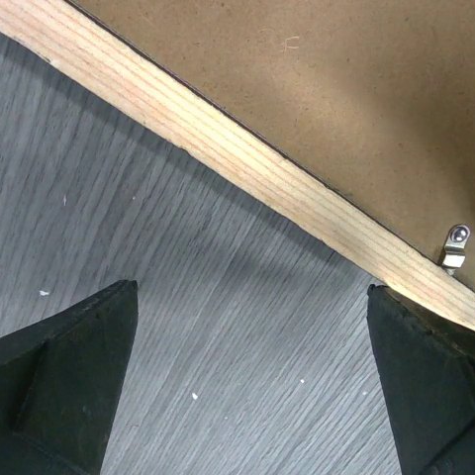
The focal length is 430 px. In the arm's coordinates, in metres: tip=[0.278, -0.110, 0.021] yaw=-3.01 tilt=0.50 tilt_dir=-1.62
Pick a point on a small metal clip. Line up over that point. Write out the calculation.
Small metal clip: pixel (452, 256)
Spot straight below the gripper: (249, 279)
Offset right in the picture ≈ 0.071 m
Offset up in the picture ≈ 0.011 m
Picture right, in the arm's axes = (cos(yaw), sin(yaw)) = (cos(-3.01), sin(-3.01)) = (-0.991, -0.131)
Picture up, in the arm's axes = (-sin(yaw), cos(yaw)) = (0.131, -0.991)
Move = offset right · picture right + offset up · picture up = 0.071 · (-0.991, -0.131) + 0.011 · (0.131, -0.991) = (-0.069, -0.020) m
Goal = tip + move = (0.278, -0.110) + (-0.069, -0.020) = (0.209, -0.130) m
Distance to move = √((-0.069)² + (-0.020)²) = 0.072 m
Lined up to begin with (within 0.02 m)? 0.072 ≥ 0.02, so no
